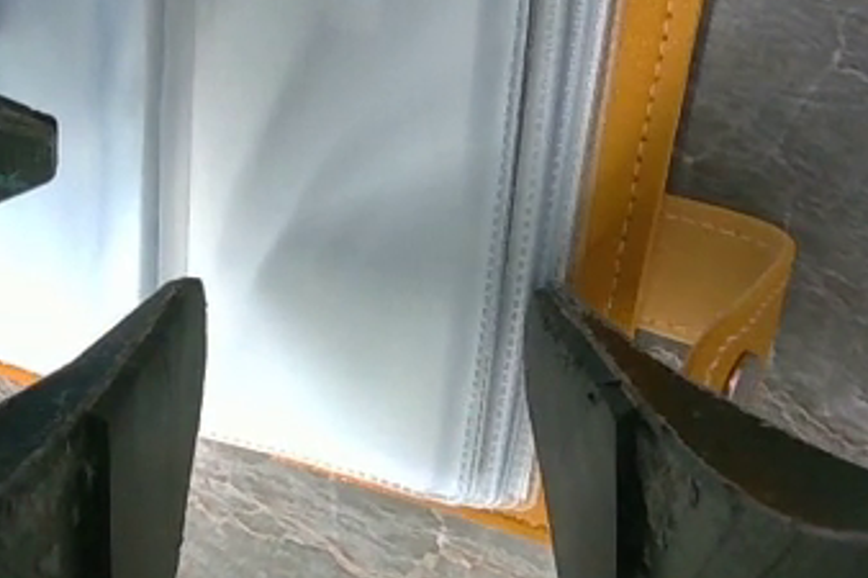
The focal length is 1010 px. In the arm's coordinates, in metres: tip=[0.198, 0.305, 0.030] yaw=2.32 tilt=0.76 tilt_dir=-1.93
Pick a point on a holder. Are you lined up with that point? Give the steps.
Holder: at (332, 109)
Spot straight below the gripper: (389, 285)
Gap right in the image: about -0.009 m
Gap up in the image: about 0.027 m
Image right, in the arm's axes = (cos(yaw), sin(yaw)) = (cos(2.32), sin(2.32)) = (-0.681, 0.732)
Image up, in the arm's axes = (-sin(yaw), cos(yaw)) = (-0.732, -0.681)
Move = gap right * image right + gap up * image up = -0.009 * (-0.681, 0.732) + 0.027 * (-0.732, -0.681) = (-0.014, -0.025) m
Goal = tip + move = (0.198, 0.305) + (-0.014, -0.025) = (0.184, 0.280) m
Length of the move = sqrt((-0.014)^2 + (-0.025)^2) = 0.029 m
Lined up (within 0.02 m)? 0.029 >= 0.02, so no
